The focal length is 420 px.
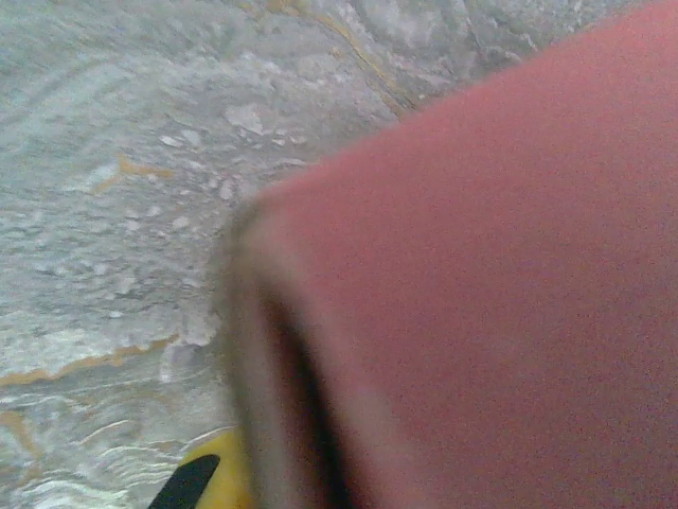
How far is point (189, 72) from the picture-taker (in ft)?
0.369

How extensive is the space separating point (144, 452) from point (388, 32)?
0.148m

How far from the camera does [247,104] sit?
0.118 m

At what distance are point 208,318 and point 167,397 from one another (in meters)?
0.027

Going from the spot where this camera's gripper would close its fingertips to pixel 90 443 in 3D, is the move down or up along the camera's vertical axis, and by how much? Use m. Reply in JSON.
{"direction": "down", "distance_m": 0.020}

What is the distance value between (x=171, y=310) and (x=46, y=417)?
0.045 metres

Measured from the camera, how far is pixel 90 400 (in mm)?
118

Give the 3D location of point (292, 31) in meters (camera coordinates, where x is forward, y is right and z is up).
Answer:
(0.118, -0.015, 0.064)

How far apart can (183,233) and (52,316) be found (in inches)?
1.62

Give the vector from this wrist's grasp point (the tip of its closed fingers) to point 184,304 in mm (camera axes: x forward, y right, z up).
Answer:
(29, -48, 20)

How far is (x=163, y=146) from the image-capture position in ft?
0.372

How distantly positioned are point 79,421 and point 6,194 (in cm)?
6.5

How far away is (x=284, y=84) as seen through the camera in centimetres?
12.0

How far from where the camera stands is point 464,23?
0.438 feet

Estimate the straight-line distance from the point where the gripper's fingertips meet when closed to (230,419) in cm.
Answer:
5.7

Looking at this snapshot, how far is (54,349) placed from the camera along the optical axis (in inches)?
4.47

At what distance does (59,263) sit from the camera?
110mm

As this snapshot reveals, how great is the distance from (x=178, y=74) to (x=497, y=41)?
0.102 meters

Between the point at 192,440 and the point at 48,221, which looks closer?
the point at 48,221

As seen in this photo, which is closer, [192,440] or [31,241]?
[31,241]

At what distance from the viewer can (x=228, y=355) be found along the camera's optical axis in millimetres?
128

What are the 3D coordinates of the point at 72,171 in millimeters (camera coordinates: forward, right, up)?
(108, -71, 22)

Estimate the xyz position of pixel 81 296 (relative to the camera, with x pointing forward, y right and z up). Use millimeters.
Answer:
(113, -72, -11)

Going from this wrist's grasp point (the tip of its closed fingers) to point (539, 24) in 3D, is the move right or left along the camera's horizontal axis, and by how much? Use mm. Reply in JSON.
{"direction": "right", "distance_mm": 66}
